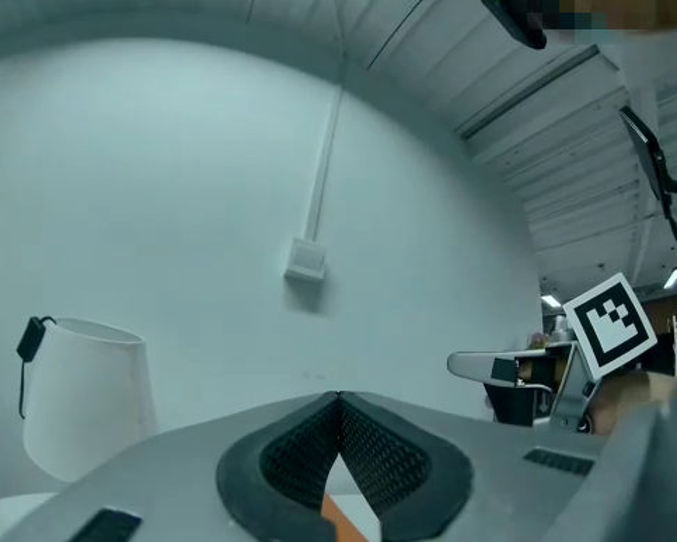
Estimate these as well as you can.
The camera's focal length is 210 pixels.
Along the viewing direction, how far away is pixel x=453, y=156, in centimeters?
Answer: 109.8 cm
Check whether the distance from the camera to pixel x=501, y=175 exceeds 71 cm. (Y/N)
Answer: Y
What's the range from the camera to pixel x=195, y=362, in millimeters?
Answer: 361 mm
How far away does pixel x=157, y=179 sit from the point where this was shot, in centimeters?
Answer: 41.0 cm
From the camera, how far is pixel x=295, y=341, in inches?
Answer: 18.3 in
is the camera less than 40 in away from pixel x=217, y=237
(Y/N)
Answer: Y
